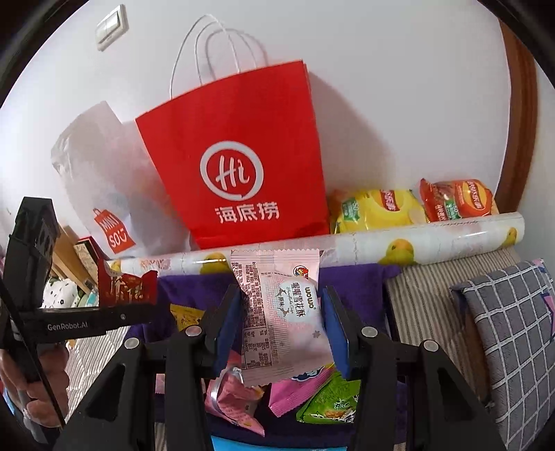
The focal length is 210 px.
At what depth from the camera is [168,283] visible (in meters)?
0.299

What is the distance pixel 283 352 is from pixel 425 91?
0.411 m

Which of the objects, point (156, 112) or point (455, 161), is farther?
point (455, 161)

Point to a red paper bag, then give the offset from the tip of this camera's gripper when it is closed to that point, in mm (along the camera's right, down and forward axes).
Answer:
(239, 162), offset (-52, -125, 116)

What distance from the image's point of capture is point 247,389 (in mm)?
152

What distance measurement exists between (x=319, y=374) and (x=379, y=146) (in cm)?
34.9

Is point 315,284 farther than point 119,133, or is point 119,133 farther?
point 119,133

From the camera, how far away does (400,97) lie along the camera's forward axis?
25.6cm

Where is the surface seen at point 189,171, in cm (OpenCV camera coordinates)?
(-12.4, -8.6, 25.8)

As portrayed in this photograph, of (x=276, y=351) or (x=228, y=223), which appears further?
(x=228, y=223)

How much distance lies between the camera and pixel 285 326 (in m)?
0.107

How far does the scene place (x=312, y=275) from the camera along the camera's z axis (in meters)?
0.126

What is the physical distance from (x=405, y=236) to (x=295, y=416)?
24.6 centimetres

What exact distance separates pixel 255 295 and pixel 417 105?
0.380m

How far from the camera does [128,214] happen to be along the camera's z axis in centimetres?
28.0

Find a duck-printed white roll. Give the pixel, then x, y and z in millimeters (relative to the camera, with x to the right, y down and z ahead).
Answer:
(433, 243), at (203, 9, 235)

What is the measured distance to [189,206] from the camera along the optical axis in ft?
0.983

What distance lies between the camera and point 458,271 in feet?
0.786

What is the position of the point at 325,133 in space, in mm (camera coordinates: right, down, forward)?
(72, -169, 317)

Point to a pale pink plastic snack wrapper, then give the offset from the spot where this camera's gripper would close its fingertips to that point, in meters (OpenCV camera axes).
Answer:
(281, 316), offset (-0.002, 0.006, -0.021)
